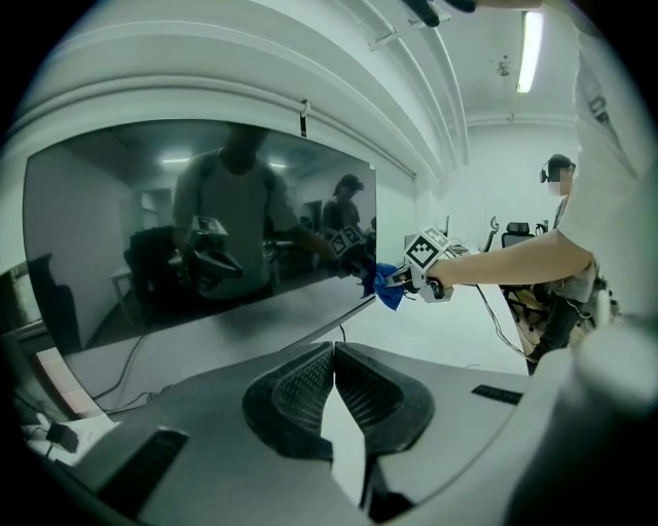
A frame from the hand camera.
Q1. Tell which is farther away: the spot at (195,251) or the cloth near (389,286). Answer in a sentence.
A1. The farther one is the cloth near (389,286).

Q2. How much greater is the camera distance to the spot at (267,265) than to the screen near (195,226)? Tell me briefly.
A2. Just about 69 millimeters.

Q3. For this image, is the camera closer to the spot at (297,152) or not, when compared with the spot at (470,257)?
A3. Yes

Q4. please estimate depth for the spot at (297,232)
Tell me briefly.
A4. Around 242 millimeters.

